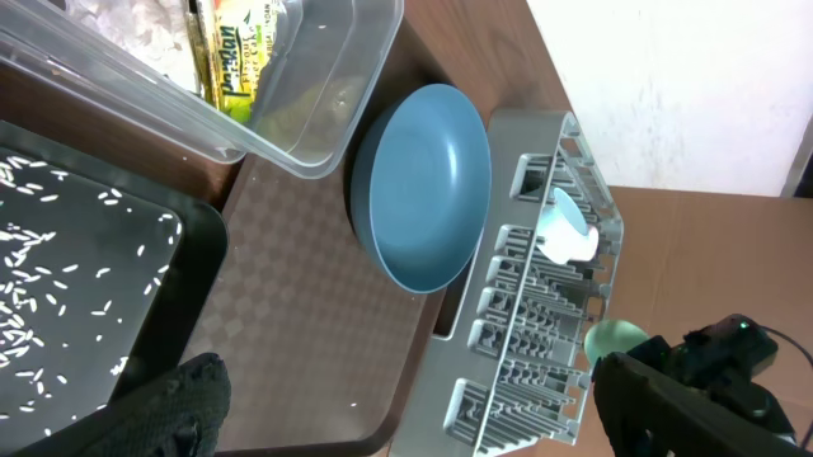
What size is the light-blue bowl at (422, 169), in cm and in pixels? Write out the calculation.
True size ≈ 19.6 cm
Edge pixels: (406, 288), (435, 85)
Apparent size = √((435 − 406)² + (288 − 85)²) = 205 px
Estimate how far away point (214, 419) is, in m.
0.089
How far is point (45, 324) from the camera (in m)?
0.216
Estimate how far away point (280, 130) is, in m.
0.265
